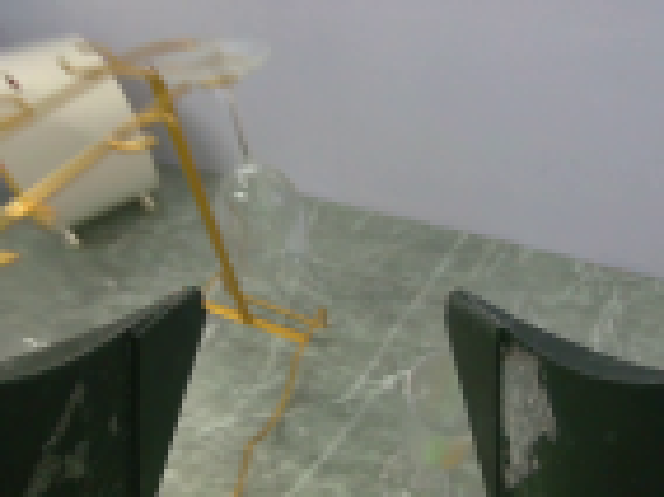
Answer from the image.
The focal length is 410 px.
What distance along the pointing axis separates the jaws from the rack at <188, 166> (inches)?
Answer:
6.7 inches
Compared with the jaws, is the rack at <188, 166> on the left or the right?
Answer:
Left
